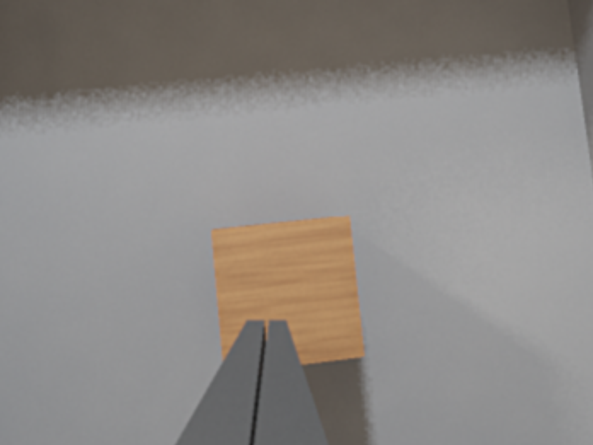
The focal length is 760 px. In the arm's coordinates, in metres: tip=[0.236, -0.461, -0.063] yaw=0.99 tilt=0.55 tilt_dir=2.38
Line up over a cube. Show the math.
Cube: pixel (290, 283)
Spot straight below the gripper: (262, 325)
Error right in the picture ≈ 0.006 m
Error up in the picture ≈ 0.009 m
Picture right, in the arm's axes = (cos(yaw), sin(yaw)) = (cos(0.99), sin(0.99)) = (0.549, 0.836)
Picture up, in the arm's axes = (-sin(yaw), cos(yaw)) = (-0.836, 0.549)
Move = error right · picture right + error up · picture up = 0.006 · (0.549, 0.836) + 0.009 · (-0.836, 0.549) = (-0.004, 0.010) m
Goal = tip + move = (0.236, -0.461) + (-0.004, 0.010) = (0.232, -0.451) m
Length of the move = √((-0.004)² + 0.010²) = 0.011 m
Lined up to begin with (within 0.02 m)? 0.011 < 0.02, so yes
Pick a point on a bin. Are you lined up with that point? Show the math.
Bin: pixel (275, 53)
Spot straight below the gripper: (262, 325)
Error right in the picture ≈ 0.004 m
Error up in the picture ≈ 0.072 m
Picture right, in the arm's axes = (cos(yaw), sin(yaw)) = (cos(0.99), sin(0.99)) = (0.549, 0.836)
Picture up, in the arm's axes = (-sin(yaw), cos(yaw)) = (-0.836, 0.549)
Move = error right · picture right + error up · picture up = 0.004 · (0.549, 0.836) + 0.072 · (-0.836, 0.549) = (-0.058, 0.043) m
Goal = tip + move = (0.236, -0.461) + (-0.058, 0.043) = (0.178, -0.418) m
Length of the move = √((-0.058)² + 0.043²) = 0.072 m
Lined up (within 0.02 m)? 0.072 ≥ 0.02, so no
